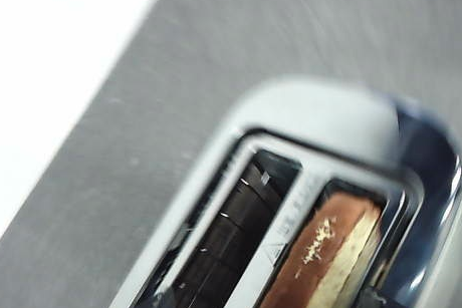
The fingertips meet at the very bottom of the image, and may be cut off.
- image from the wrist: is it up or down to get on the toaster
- up
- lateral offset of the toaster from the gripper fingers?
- 2.0cm right
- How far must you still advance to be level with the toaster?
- 15.4cm
